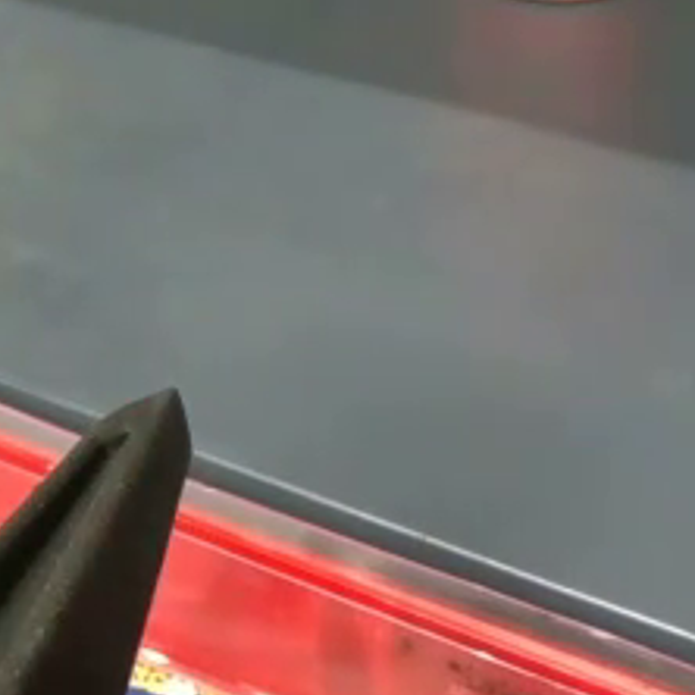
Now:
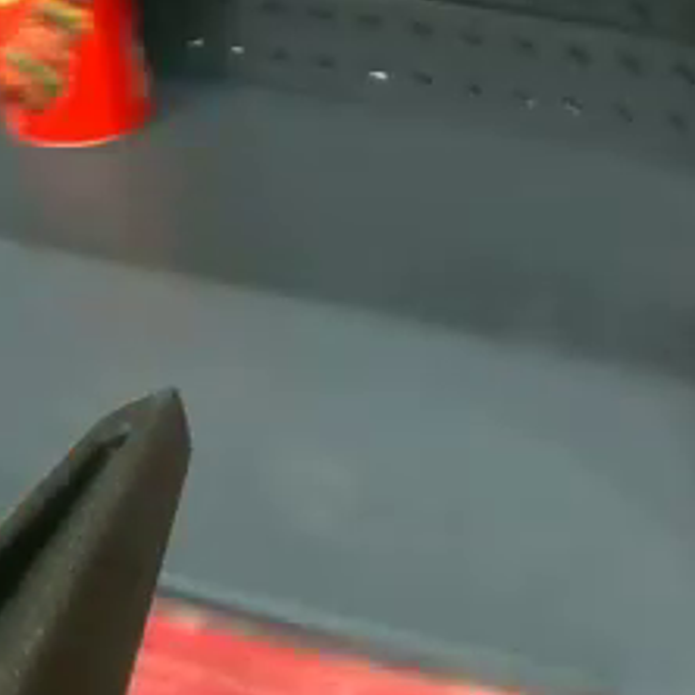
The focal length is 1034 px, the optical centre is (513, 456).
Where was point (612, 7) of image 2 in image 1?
out of view
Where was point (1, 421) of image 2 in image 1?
[545, 394]
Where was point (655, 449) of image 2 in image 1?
out of view
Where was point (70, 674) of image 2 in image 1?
on the gripper
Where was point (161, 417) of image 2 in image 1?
on the gripper
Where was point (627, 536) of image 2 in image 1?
out of view
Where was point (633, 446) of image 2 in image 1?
out of view
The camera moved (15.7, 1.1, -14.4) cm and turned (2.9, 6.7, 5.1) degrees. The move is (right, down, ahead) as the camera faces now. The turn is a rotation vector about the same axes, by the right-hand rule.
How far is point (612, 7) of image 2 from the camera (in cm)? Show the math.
In image 1: out of view, so can't triangulate
Depth ≈ 46.8 cm
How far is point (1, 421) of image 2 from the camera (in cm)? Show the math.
In image 1: (545, 394)
Lens distortion: small
Without the rotation = (545, 394) rotated by (-2.9, -6.7, -5.1) degrees = (421, 449)
Shift in x = 421 − 1 = 420 px
Pixels from centre = 421 − 513 = -92 px
Depth = (focal length × move right − pixels from centre × move ahead) ÷ shift = (1034 × 15.7 − (-92) × (-14.4)) ÷ 420 = (16233.8 − 1324.8) ÷ 420 = 14909 ÷ 420 = 35.5 cm
